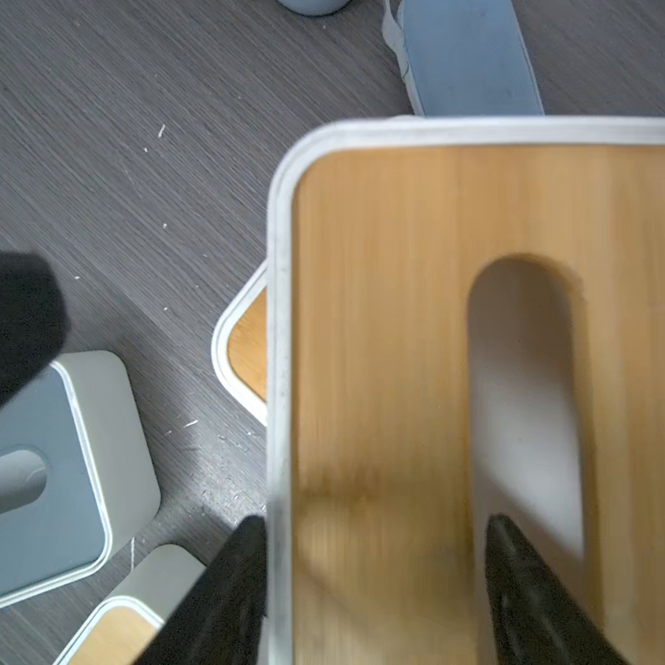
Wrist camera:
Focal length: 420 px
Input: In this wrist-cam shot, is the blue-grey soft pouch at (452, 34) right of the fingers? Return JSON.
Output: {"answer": true}
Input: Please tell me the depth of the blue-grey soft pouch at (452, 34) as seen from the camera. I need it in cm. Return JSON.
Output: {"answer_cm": 28.4}
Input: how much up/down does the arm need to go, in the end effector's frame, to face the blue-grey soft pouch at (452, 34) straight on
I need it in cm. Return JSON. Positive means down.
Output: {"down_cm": -11.1}
